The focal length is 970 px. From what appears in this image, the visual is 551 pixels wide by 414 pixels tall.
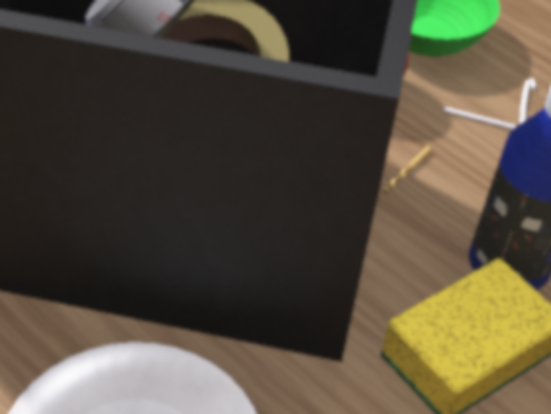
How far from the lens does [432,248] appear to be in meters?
0.707

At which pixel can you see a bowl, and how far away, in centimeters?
[451,10], 89.7 centimeters

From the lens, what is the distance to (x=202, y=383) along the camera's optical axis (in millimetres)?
596

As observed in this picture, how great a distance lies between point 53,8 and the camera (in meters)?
0.714

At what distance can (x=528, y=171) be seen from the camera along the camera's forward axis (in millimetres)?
610

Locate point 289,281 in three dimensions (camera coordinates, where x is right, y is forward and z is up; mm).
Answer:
(8, 584, -45)

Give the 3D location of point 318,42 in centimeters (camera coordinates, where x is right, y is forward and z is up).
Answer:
(3.0, 68.9, 11.4)

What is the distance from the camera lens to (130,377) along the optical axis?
1.963 ft

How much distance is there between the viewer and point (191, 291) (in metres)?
0.609

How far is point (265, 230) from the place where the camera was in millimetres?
557

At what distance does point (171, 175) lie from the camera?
541mm

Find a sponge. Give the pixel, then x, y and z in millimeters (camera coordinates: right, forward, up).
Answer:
(471, 340), at (122, 604, -83)
